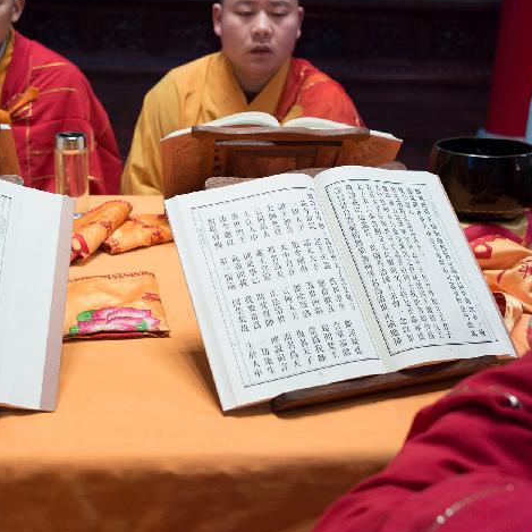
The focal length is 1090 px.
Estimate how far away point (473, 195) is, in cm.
175.6
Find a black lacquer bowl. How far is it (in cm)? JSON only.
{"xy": [487, 176], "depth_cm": 173.7}
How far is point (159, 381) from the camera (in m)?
1.38
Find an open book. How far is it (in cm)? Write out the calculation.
Location: (330, 279)
Edge pixels: (184, 269), (487, 289)
Apparent span = √((487 - 184)² + (289 - 269)²) = 304 px
True span ≈ 39.0 cm
Depth = focal length × true span / apparent span = 1090 × 39.0 / 304 = 139.8 cm
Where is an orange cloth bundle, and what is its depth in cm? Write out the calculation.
Location: (114, 307)
Edge pixels: (64, 310), (162, 306)
Apparent span = √((162 - 64)² + (310 - 306)²) = 98 px
True span ≈ 14.1 cm
Depth = focal length × true span / apparent span = 1090 × 14.1 / 98 = 156.8 cm
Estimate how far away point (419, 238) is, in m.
1.46
